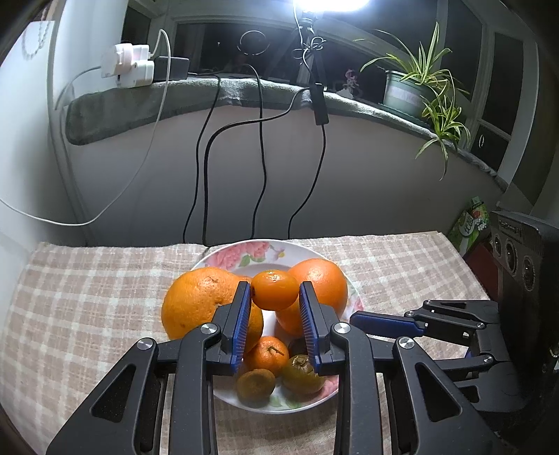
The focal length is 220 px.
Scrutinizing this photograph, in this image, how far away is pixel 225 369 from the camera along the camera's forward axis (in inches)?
2.60

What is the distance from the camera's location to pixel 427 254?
1.069ft

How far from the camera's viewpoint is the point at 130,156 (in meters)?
0.286

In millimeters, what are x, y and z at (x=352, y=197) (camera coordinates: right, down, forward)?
(169, -76, 447)

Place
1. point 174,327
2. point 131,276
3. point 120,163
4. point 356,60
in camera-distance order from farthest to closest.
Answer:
point 356,60 > point 120,163 > point 131,276 > point 174,327

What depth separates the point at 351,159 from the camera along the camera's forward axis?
0.382 meters

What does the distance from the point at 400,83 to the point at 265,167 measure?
39.6 centimetres

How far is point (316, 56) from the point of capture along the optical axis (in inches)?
11.64

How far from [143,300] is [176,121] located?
0.259 meters

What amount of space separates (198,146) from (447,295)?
0.471 meters

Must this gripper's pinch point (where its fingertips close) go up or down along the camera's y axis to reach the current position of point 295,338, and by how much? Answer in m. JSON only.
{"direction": "down", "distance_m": 0.057}

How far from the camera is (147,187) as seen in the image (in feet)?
1.092

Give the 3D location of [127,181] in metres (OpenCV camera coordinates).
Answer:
(-0.268, -0.093, 0.313)

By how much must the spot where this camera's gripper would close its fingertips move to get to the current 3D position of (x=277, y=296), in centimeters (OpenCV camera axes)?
(0.1, -0.1, -2.0)

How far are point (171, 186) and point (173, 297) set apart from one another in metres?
0.280

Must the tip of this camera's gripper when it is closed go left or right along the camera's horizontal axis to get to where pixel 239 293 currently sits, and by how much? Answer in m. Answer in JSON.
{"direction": "left", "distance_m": 0.018}

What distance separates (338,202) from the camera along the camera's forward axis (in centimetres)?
44.6

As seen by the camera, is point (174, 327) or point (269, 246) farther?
point (269, 246)

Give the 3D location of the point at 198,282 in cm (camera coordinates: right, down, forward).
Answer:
(-5.0, 3.3, 13.2)

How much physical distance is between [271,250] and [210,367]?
7.10 inches

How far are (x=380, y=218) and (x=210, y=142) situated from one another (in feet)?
1.528

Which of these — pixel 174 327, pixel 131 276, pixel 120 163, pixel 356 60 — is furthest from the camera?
pixel 356 60

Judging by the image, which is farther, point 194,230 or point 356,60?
point 356,60

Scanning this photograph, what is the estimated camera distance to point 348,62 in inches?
31.04

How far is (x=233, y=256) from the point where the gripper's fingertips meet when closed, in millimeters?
107

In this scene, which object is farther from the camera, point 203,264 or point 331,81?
point 331,81

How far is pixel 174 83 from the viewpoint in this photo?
0.236 meters
